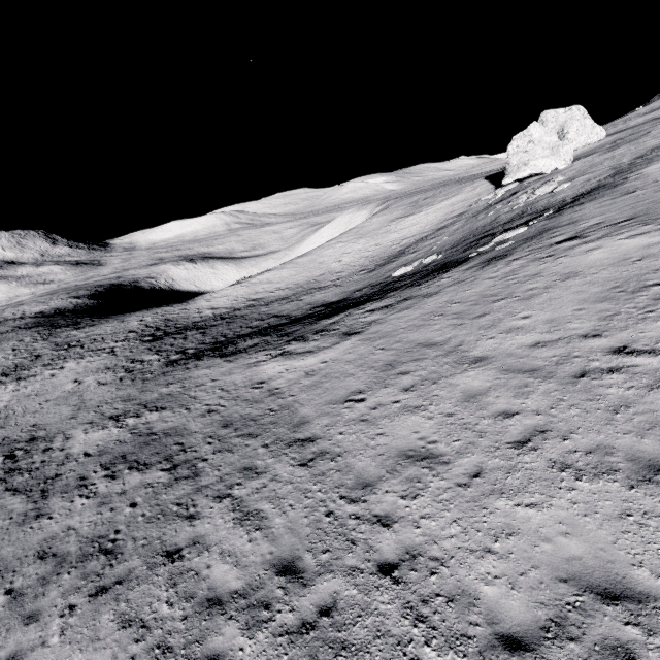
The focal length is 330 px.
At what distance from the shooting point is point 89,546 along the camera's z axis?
9.99 meters

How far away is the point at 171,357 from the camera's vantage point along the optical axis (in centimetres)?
2894

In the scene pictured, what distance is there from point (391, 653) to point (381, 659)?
19 centimetres

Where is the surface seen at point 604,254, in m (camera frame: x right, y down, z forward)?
(11.31, -3.12, 13.59)

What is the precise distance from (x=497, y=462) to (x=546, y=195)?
3015 cm

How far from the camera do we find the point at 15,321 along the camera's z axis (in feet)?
222

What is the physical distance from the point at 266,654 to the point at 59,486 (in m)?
12.8

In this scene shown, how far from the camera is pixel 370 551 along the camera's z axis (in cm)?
693

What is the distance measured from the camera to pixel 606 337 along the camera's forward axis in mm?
9633

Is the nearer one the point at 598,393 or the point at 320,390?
the point at 598,393

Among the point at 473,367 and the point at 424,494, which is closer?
the point at 424,494

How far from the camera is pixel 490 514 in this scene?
21.9ft

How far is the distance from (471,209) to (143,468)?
42.7 meters

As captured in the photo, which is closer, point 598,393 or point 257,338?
point 598,393

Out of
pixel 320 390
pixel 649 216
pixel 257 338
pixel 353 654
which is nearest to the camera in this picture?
pixel 353 654

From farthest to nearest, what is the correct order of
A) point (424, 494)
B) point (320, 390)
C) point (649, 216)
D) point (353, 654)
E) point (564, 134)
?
point (564, 134)
point (649, 216)
point (320, 390)
point (424, 494)
point (353, 654)

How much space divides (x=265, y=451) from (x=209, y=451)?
2.76m

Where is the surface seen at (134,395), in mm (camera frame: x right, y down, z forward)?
(-12889, 4319, 21766)

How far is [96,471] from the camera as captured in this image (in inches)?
547

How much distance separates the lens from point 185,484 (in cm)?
1130

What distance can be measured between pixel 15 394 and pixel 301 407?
32133 millimetres

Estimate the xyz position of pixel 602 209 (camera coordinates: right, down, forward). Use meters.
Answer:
(15.39, -6.78, 18.62)

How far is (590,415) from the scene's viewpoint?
7.72 metres
